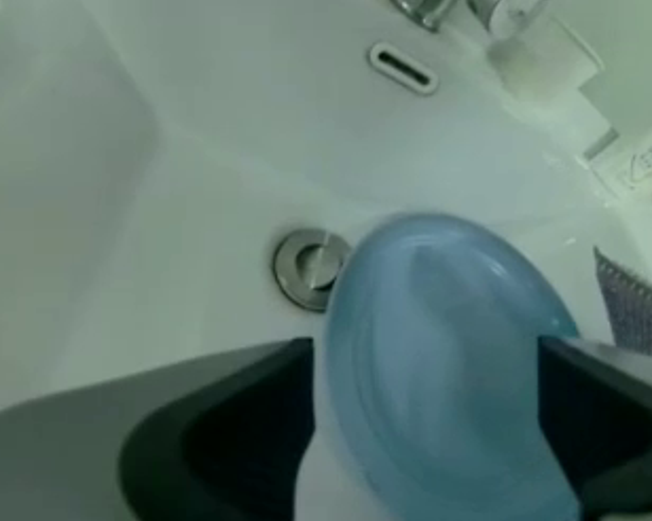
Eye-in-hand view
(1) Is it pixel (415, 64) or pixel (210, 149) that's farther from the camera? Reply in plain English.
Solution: Of pixel (415, 64) and pixel (210, 149), the one sitting further away is pixel (210, 149).
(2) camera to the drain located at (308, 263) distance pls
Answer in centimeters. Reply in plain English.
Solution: The drain located at (308, 263) has a depth from the camera of 23.6 cm.
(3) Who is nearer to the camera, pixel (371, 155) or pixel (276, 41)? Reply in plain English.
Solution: Comparing pixel (371, 155) with pixel (276, 41), the nearer to the camera is pixel (276, 41).
